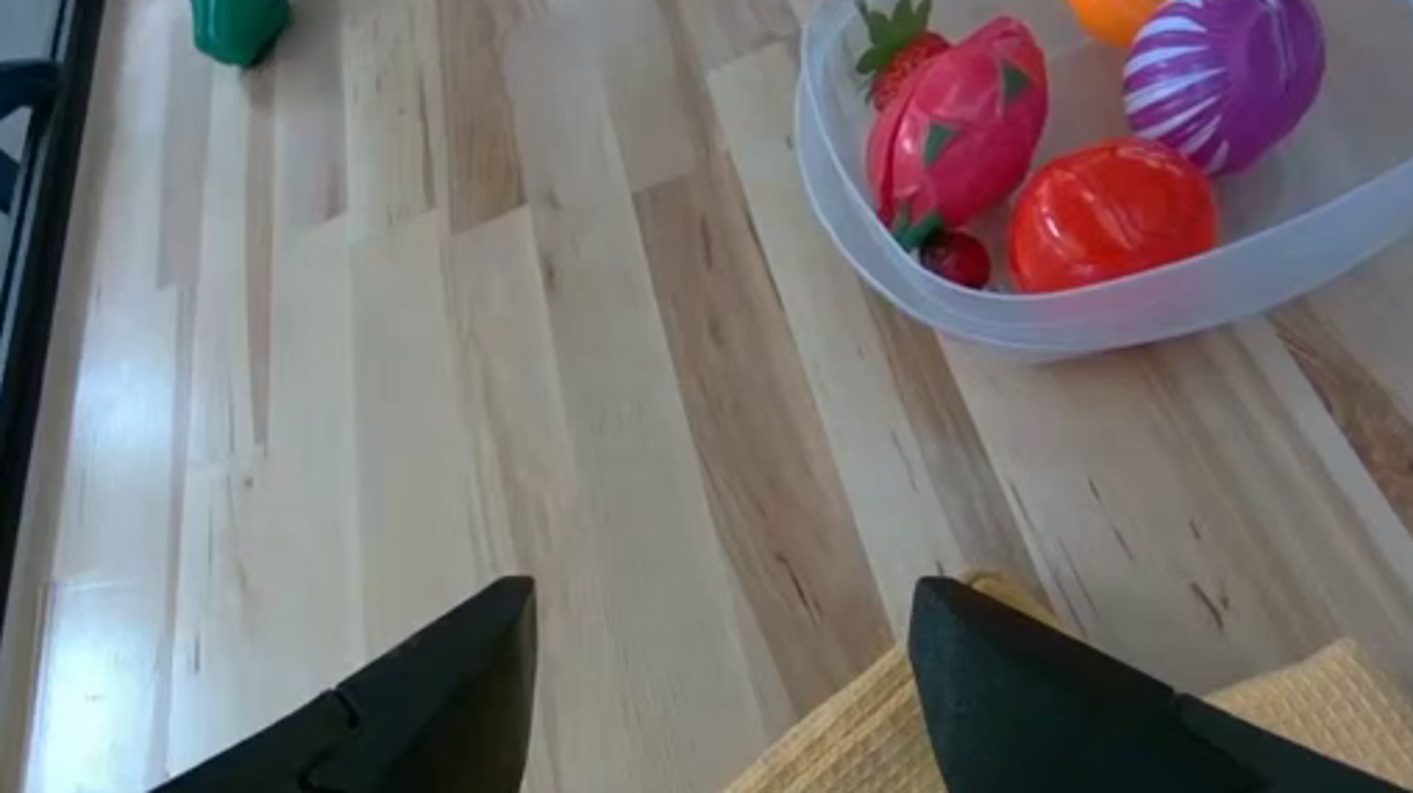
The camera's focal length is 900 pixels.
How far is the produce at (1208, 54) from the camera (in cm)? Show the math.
Real span ≈ 4.9 cm
Opposite edges: (1147, 23), (1307, 106)
Apparent span = √((1307 - 1147)² + (106 - 23)²) = 180 px
Distance = focal length · real span / apparent span = 900 · 4.9 / 180 = 24.5 cm
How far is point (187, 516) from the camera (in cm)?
38.7
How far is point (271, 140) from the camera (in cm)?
48.2
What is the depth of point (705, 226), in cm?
35.6
